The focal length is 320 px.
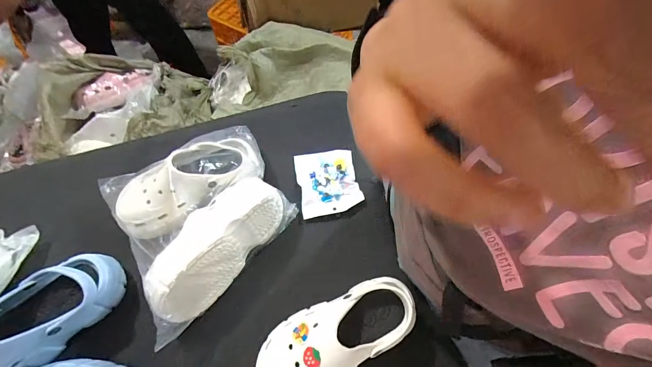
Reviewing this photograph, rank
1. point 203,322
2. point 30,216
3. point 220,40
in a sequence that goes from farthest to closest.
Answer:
1. point 220,40
2. point 30,216
3. point 203,322

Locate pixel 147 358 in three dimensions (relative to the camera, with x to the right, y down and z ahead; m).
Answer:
(-0.267, 0.261, 0.476)

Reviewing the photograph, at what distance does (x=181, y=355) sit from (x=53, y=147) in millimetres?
779

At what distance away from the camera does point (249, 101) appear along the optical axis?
1.013 m

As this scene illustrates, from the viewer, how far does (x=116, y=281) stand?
50.8 centimetres

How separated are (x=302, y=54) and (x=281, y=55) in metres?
0.071

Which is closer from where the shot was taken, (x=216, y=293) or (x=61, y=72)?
(x=216, y=293)

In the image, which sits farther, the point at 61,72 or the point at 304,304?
the point at 61,72

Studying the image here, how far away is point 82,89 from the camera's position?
3.480 feet

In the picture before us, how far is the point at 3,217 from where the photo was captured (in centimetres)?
54.8

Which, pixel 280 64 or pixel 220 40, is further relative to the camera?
pixel 220 40

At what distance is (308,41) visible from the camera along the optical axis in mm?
1017

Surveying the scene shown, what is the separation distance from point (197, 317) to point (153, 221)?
0.173 metres

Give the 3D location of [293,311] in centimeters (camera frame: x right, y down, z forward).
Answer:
(-5.2, 20.5, 51.3)

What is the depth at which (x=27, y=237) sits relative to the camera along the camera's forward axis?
21.61 inches

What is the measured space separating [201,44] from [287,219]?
5.220 ft

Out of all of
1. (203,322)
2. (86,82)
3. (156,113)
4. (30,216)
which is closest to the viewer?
(203,322)

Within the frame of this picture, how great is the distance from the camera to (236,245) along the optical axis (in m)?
0.504

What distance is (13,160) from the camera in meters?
1.283

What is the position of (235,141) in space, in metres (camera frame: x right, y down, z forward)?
(-0.169, -0.078, 0.590)

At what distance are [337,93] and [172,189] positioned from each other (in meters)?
0.411

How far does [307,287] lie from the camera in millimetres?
539

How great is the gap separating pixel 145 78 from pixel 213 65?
2.492 ft
